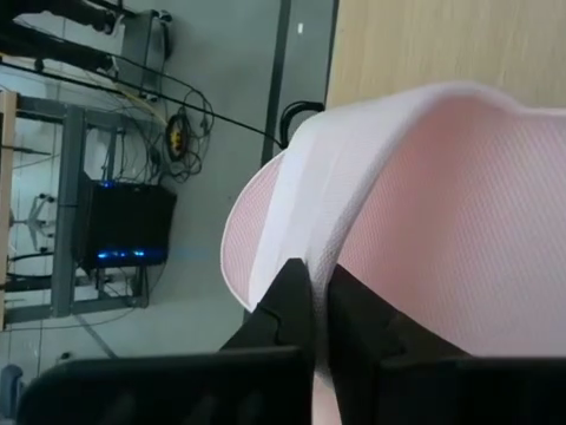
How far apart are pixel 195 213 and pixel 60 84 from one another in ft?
3.68

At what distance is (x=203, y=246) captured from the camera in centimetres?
207.8

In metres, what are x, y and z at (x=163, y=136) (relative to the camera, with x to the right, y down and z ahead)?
(-0.749, -0.475, 2.402)

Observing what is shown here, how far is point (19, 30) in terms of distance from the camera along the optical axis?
1979 mm

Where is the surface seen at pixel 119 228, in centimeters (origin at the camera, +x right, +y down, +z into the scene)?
(-90.5, 8.9, 212.1)

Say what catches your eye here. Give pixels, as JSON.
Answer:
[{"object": "pink slide", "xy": [474, 224]}]

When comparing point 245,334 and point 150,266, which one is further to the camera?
point 150,266

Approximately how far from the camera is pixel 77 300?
2320 mm

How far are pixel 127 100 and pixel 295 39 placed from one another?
1.26 metres

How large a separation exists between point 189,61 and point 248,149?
31.83 inches

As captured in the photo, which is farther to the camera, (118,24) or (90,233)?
(118,24)

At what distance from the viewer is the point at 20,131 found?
211.4 cm

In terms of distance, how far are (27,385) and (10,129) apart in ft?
8.38

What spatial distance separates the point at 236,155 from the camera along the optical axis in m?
1.91

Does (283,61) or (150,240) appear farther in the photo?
(150,240)

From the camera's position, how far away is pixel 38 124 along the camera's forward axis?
2.16 metres

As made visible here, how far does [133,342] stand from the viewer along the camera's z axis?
264.1 centimetres

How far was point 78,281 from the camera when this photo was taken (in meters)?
2.44
